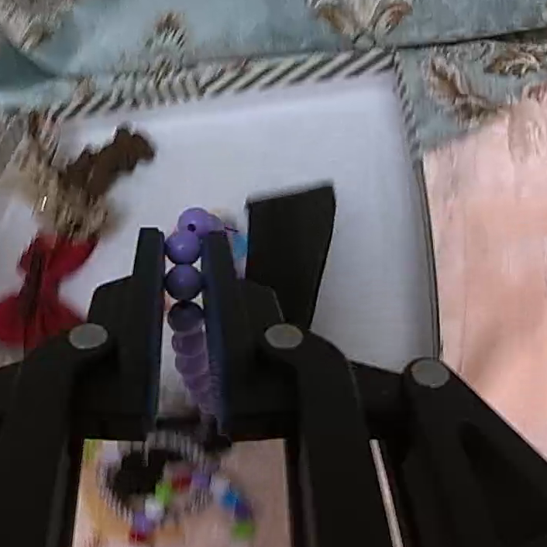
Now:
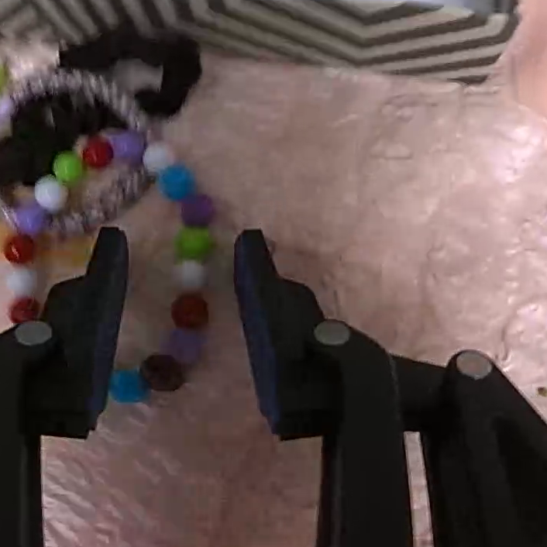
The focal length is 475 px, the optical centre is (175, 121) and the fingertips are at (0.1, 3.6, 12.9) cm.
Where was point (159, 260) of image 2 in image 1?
[220, 543]
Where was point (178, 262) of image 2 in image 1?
[233, 543]
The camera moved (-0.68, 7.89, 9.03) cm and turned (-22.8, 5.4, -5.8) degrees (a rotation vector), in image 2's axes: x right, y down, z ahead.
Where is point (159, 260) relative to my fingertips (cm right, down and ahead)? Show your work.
Match in image 1: (220, 543)
Lens distortion: too large to triangulate
Depth ≈ 12.7 cm
Right of the camera = (x − centre x) × depth / focal length = (159 − 175) × 12.7 / 475 = -0.4 cm
Down from the camera = (y − centre y) × depth / focal length = (260 − 121) × 12.7 / 475 = 3.7 cm
From the fingertips = (right, down, depth) − fingertips = (-0.4, 3.7, 12.7) − (0.1, 3.6, 12.9) = (-0.5, 0.1, -0.2) cm
Is that point where the fingertips would close? yes
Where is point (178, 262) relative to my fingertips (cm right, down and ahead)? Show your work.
Match in image 1: (233, 543)
Lens distortion: too large to triangulate
Depth ≈ 12.5 cm
Right of the camera = (x − centre x) × depth / focal length = (178 − 175) × 12.5 / 475 = 0.1 cm
Down from the camera = (y − centre y) × depth / focal length = (262 − 121) × 12.5 / 475 = 3.7 cm
From the fingertips = (right, down, depth) − fingertips = (0.1, 3.7, 12.5) − (0.1, 3.6, 12.9) = (0.0, 0.1, -0.4) cm
Is that point where the fingertips would close? yes
